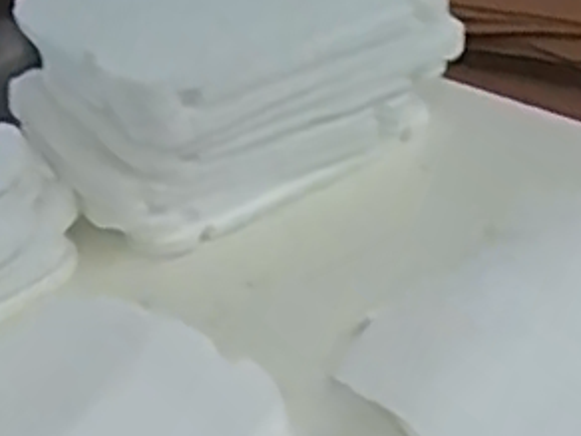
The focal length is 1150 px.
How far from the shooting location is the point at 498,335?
1.623 ft

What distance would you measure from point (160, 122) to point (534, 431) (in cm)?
21.1

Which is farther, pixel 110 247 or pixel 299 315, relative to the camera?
pixel 110 247

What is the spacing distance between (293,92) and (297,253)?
0.254ft

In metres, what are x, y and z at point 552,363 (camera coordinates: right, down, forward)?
(0.108, 0.060, 0.475)

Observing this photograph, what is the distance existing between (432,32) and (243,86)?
120 mm

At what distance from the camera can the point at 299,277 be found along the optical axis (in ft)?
1.77

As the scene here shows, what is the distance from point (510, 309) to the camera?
1.661 ft

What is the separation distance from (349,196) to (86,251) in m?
0.14

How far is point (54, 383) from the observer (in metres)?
0.45

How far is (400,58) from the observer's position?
58.4 centimetres

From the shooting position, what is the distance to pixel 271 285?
536 millimetres

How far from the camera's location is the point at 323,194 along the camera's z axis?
598 millimetres

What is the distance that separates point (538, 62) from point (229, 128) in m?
0.56

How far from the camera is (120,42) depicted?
528 mm

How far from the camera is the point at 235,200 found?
1.893 ft

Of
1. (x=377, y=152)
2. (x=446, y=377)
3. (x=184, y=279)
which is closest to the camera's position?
(x=446, y=377)

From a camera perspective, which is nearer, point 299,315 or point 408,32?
point 299,315

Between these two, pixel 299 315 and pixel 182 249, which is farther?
pixel 182 249

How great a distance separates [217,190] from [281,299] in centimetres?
7.3

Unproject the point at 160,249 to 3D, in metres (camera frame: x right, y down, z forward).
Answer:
(-0.064, 0.016, 0.569)

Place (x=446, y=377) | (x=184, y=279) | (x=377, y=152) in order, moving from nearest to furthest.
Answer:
(x=446, y=377)
(x=184, y=279)
(x=377, y=152)

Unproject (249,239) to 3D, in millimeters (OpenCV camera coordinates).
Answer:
(-20, 11, 570)
